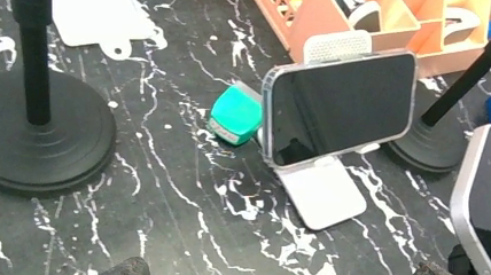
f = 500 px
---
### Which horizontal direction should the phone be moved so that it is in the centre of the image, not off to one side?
Left.

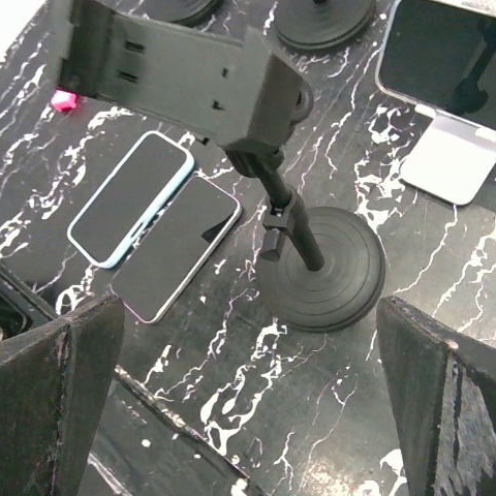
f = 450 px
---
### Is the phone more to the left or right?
Left.

